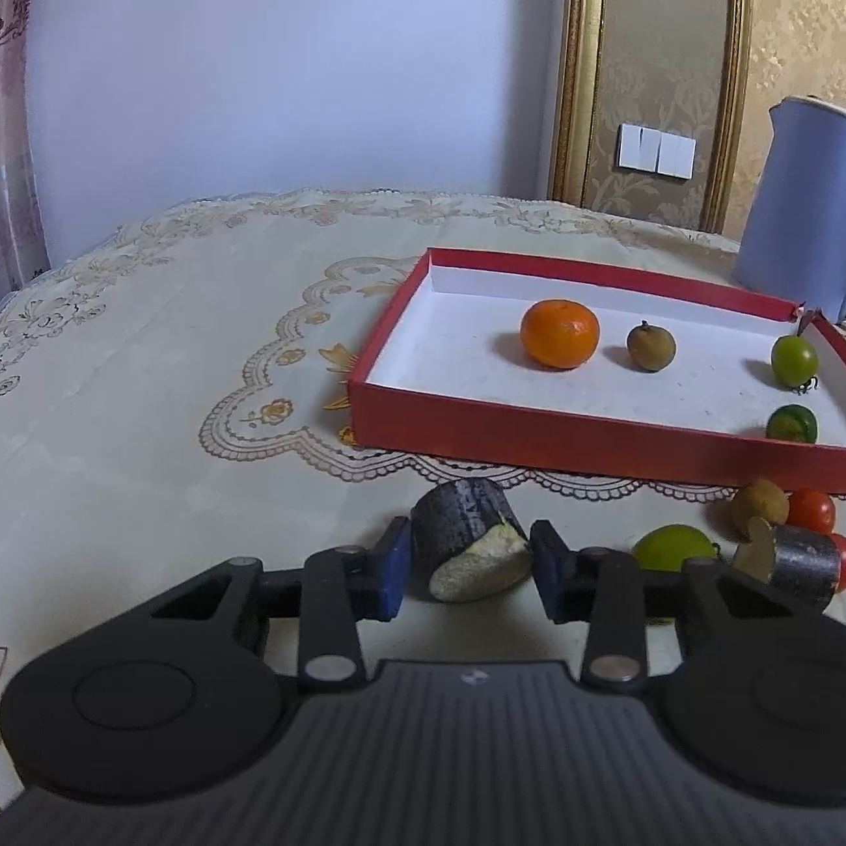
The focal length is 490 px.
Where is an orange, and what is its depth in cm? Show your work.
Position in the image: (557, 330)
Edge pixels: (521, 324), (597, 343)
Apparent span = sqrt((597 - 521)^2 + (343 - 324)^2) = 78 px
Physical span: about 4.4 cm
Depth = focal length * physical span / apparent span = 490 * 4.4 / 78 = 27.6 cm
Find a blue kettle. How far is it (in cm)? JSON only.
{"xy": [806, 242], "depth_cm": 38.1}
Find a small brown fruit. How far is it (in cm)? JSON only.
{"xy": [651, 345], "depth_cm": 26.8}
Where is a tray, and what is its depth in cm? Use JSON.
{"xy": [445, 380], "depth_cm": 26.1}
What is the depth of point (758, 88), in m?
0.770
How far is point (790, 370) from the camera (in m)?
0.272
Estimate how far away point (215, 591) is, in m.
0.085
